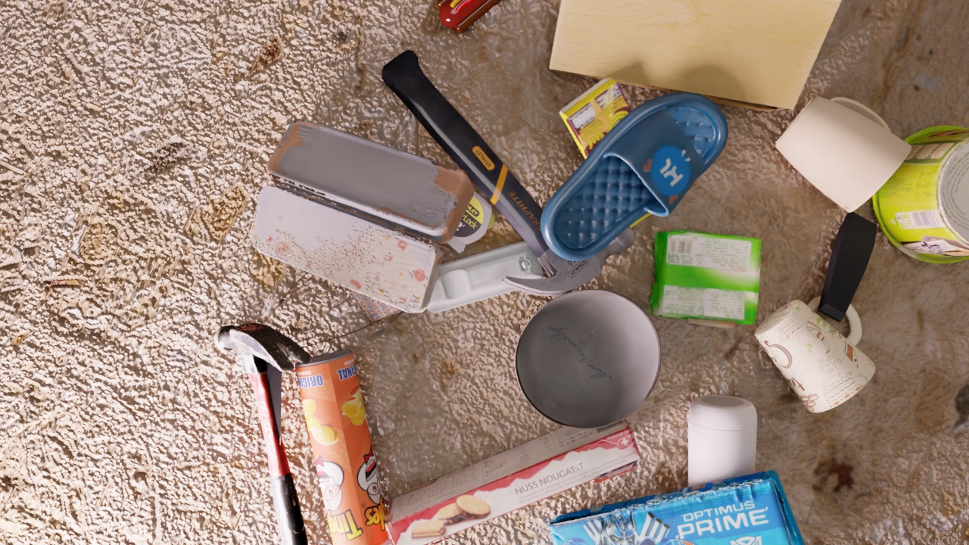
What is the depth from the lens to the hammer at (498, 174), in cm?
73.2
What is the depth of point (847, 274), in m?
0.726
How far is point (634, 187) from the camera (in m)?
0.647
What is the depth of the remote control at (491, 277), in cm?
75.4
